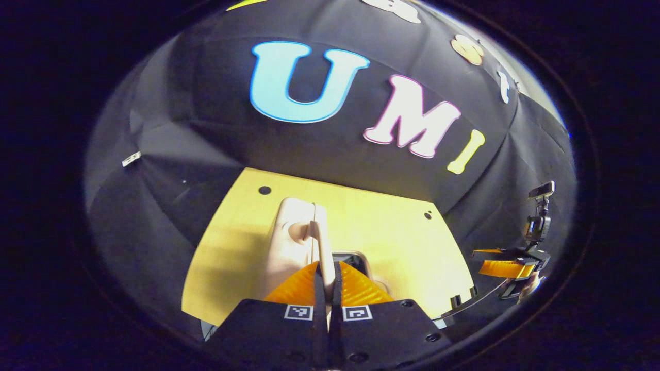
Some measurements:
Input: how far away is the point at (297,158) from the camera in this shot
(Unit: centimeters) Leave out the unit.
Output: 62.1
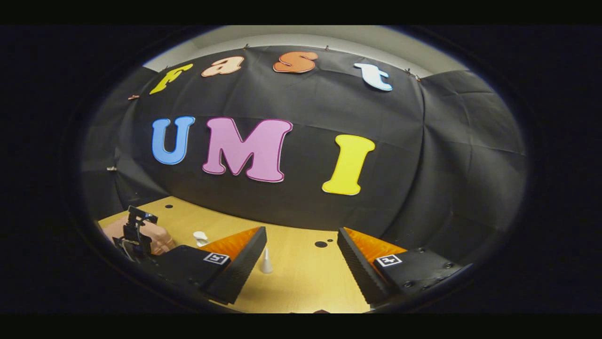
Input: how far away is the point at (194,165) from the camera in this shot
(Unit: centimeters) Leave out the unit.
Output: 54.8
